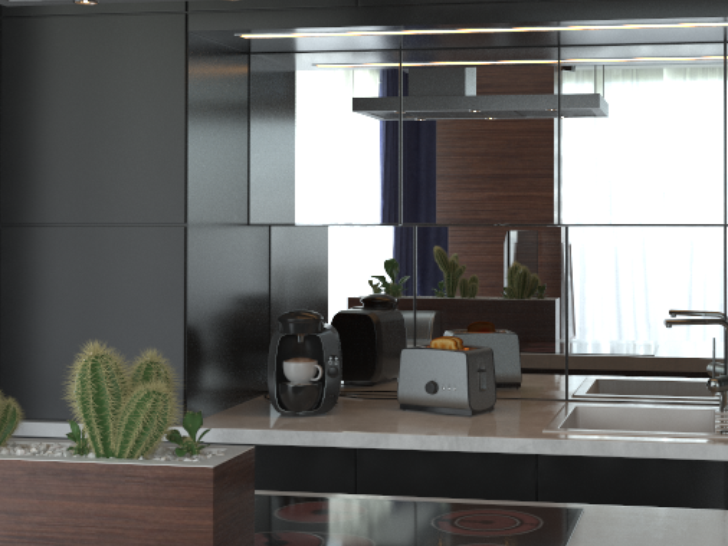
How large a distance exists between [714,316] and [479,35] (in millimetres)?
1156

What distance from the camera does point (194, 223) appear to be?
3689 mm

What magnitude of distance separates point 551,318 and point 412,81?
34.4 inches

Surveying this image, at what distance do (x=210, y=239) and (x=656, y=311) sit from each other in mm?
1391

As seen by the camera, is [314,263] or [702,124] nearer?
[702,124]

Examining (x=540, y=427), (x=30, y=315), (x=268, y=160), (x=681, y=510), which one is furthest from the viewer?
(x=268, y=160)

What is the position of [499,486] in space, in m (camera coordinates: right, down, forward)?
(0.37, 0.57, 3.42)

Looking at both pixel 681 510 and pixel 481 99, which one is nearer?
pixel 681 510

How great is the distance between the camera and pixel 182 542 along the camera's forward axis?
2008 millimetres

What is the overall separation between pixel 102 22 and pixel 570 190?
145 cm

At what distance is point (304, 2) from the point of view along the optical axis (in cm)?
351

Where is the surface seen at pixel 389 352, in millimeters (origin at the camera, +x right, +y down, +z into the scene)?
(85, 259, 4182)

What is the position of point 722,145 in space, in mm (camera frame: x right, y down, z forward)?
(1062, -376, 3671)

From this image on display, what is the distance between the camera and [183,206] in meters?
3.63

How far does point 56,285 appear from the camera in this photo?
3.75 m

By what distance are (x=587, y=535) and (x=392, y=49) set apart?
2.01 meters

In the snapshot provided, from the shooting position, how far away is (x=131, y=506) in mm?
2028

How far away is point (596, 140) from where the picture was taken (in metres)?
3.77

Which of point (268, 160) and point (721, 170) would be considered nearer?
point (721, 170)

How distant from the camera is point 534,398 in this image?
4061mm

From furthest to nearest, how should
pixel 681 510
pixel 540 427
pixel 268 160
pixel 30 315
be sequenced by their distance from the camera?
1. pixel 268 160
2. pixel 30 315
3. pixel 540 427
4. pixel 681 510

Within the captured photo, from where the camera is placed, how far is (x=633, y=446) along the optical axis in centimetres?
328

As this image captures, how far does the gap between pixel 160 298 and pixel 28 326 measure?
1.36 ft
